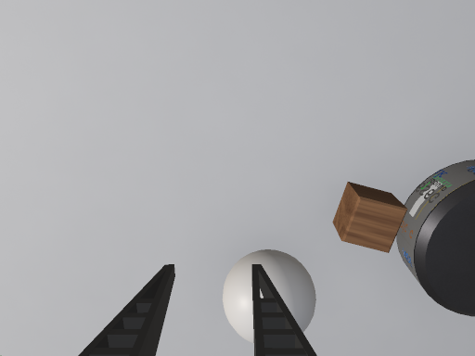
Prompt: Work out how far left or right the cube is from the claw. Give it in cm. No need to be exact.
Response: right: 8 cm

Prompt: The ball: lateral and vertical shift needed to align the TCP? Give it in cm. No need to be exact.
Response: right: 3 cm and down: 5 cm

Prompt: How far must you still advance to be level with the ball? Give it in cm. No need to be exact.
Response: 7 cm

Prompt: Compute the distance along the gripper's forward axis from the finger tips to the cube. Give it in cm. No need to be exact.
Response: 8 cm

Prompt: what's the in-plane offset to pixel (78,62) from the tool tip's line
Give it in cm. No need to be exact.
Response: left: 8 cm and up: 6 cm

Prompt: Please report the distance between the fingertips and pixel (404,275). Give it in cm. No need to be exact.
Response: 17 cm

Prompt: What is the depth value of pixel (20,201)? Give it in cm. No need to be exact.
Response: 24 cm

